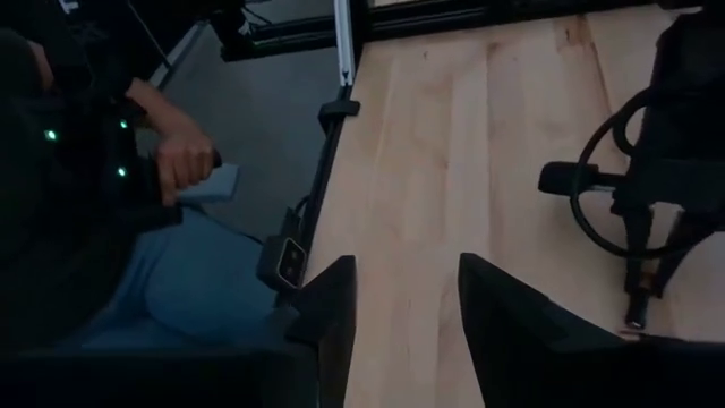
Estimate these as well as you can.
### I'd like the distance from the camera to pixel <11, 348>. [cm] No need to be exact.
49 cm

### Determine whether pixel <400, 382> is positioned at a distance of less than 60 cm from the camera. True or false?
True

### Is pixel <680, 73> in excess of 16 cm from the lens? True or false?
True

